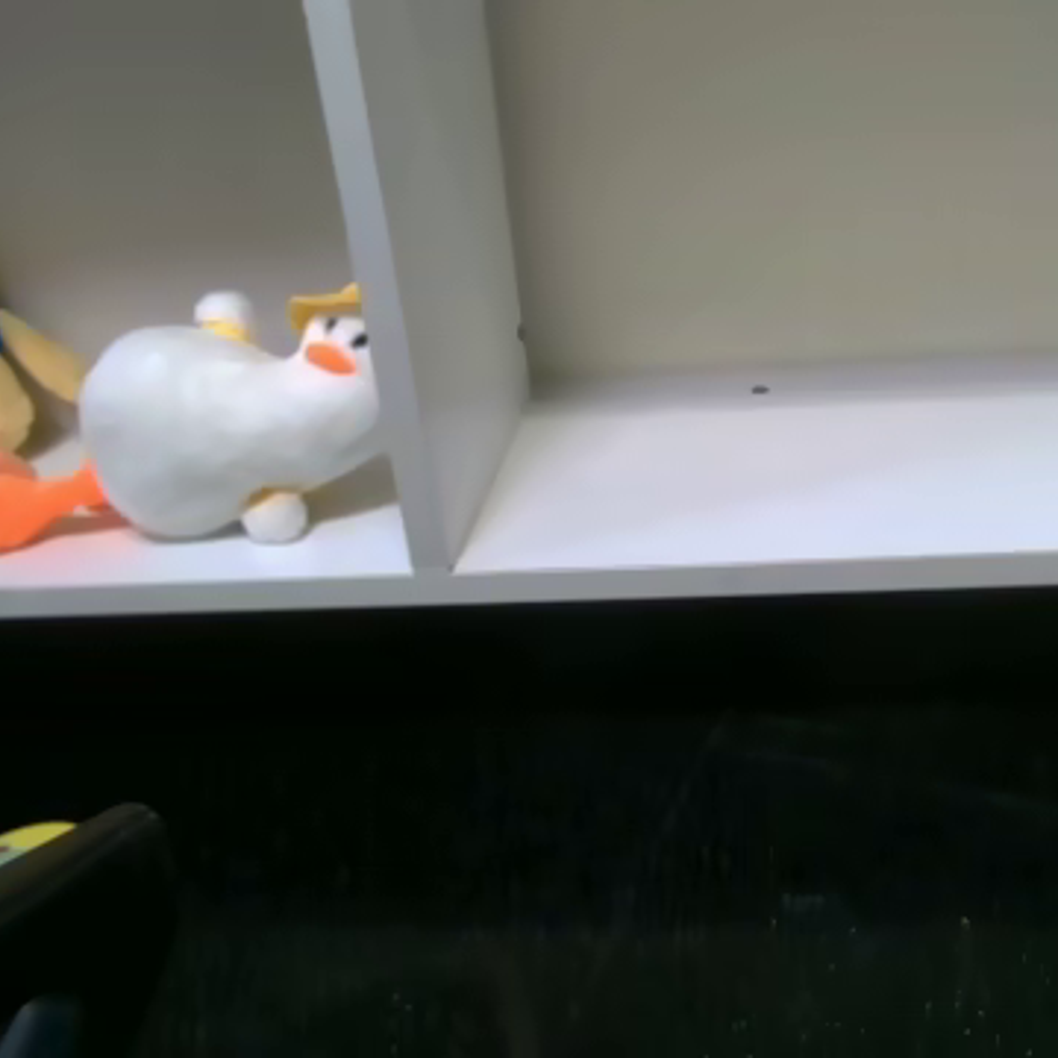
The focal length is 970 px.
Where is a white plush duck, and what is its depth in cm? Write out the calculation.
Position in the image: (230, 427)
Edges: (160, 327), (173, 536)
Size in pixels = sqrt((173 - 160)**2 + (536 - 327)**2) = 209 px
True size ~ 7.5 cm
Distance from the camera = focal length * true size / size in pixels = 970 * 7.5 / 209 = 34.8 cm
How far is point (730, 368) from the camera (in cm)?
48.2
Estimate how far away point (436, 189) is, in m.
0.318
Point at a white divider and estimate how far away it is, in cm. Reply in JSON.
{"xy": [398, 48], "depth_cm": 28.4}
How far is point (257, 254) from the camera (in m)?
0.448
